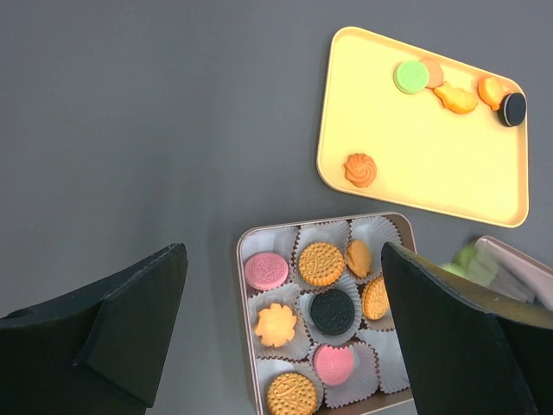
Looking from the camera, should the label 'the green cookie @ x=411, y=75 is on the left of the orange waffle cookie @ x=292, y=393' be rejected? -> Yes
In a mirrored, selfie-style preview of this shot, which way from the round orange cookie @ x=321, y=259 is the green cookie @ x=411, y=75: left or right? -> Left
